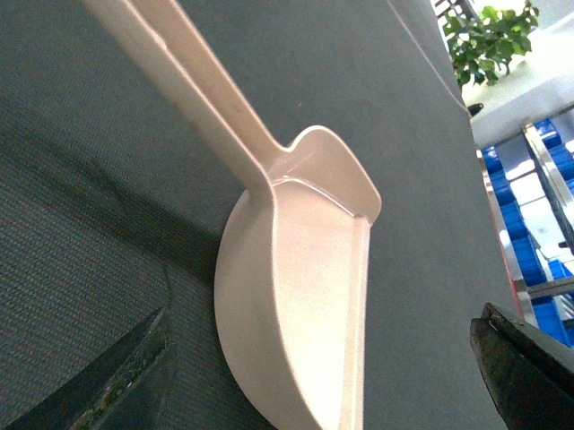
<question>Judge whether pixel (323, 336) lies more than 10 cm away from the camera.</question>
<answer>Yes</answer>
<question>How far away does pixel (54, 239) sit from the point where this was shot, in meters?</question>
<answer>Maybe 0.159 m.</answer>
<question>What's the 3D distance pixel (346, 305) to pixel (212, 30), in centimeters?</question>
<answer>26.3 cm</answer>
